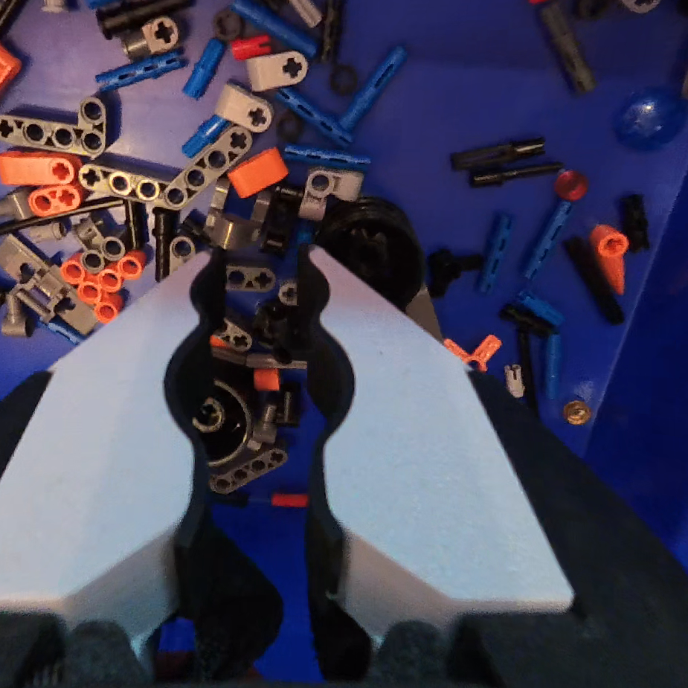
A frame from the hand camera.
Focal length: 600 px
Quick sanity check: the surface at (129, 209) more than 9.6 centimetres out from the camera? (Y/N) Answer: Y.
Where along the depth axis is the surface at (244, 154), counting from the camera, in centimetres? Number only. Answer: 16.3
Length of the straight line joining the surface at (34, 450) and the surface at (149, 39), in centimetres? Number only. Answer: 11.2
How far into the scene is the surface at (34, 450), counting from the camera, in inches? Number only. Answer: 3.0
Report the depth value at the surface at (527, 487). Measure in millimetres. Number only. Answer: 80
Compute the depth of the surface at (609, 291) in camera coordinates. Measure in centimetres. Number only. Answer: 18.7
